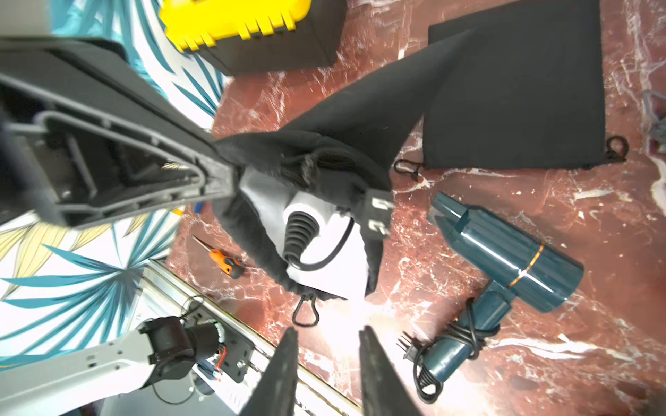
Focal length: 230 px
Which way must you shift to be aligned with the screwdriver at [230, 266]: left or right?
left
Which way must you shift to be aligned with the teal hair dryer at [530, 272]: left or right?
right
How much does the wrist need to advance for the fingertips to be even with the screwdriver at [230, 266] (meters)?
0.309 meters
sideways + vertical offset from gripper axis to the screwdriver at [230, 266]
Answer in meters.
left: 0.201 meters and down: 0.229 meters
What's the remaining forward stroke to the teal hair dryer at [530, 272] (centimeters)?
12.9 centimeters
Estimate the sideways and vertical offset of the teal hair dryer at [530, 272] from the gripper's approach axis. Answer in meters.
right: 0.213 meters and down: 0.081 meters
